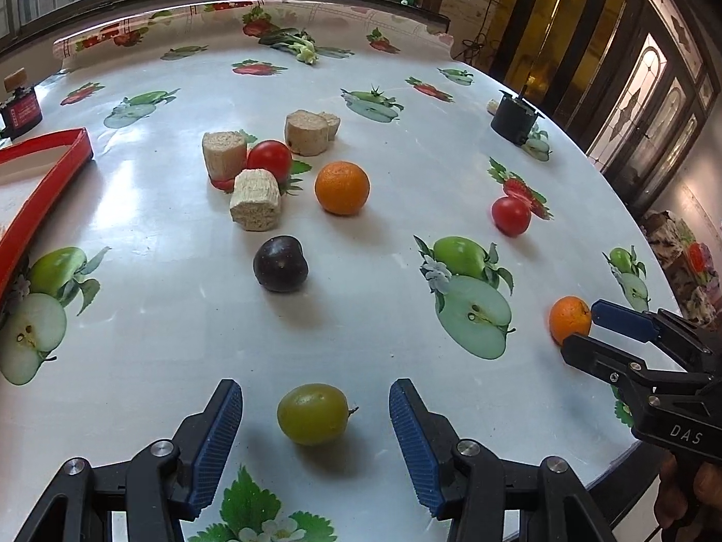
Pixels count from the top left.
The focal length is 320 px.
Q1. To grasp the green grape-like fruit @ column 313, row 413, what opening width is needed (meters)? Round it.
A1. around 0.03 m

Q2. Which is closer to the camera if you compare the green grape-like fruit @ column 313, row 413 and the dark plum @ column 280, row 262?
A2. the green grape-like fruit

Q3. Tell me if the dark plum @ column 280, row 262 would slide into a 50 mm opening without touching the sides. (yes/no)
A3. yes

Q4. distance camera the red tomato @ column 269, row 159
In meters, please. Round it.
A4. around 0.19 m

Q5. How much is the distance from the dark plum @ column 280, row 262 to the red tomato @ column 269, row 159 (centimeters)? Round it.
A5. around 8 cm

